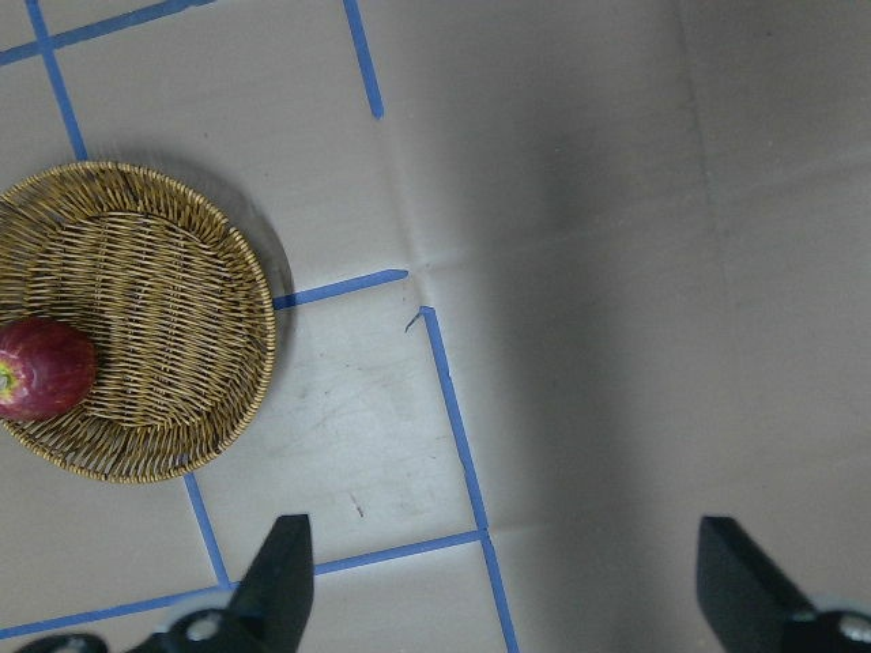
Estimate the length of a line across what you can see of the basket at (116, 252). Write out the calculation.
Actual size ≈ 24.7 cm
Edges: (138, 168), (138, 482)
Size in pixels = 482 - 168 = 314 px
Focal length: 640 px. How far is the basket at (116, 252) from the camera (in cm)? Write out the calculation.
Distance = focal length * actual size / size in pixels = 640 * 24.7 / 314 = 50.3 cm
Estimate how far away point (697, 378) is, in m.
0.530
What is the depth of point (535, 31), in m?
0.467
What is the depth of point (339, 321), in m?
0.511
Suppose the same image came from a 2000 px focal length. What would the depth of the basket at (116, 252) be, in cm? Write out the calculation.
Distance = focal length * actual size / size in pixels = 2000 * 24.7 / 314 = 157.3 cm
